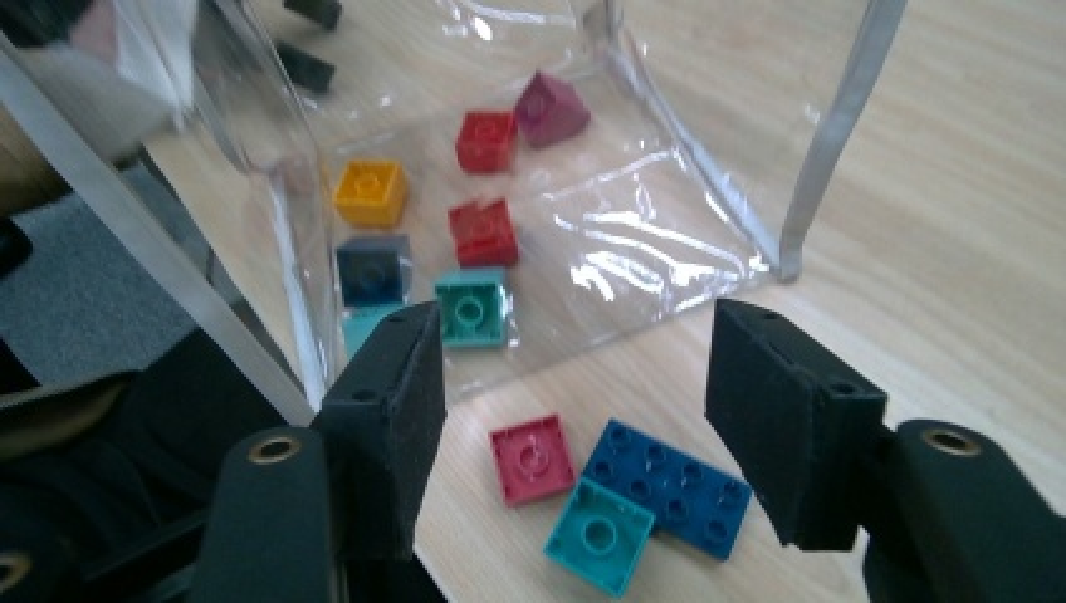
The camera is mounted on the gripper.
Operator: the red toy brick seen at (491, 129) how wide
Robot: 34 mm.
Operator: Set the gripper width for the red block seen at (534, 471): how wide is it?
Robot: 30 mm.
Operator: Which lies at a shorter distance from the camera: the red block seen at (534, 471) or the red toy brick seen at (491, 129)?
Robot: The red block.
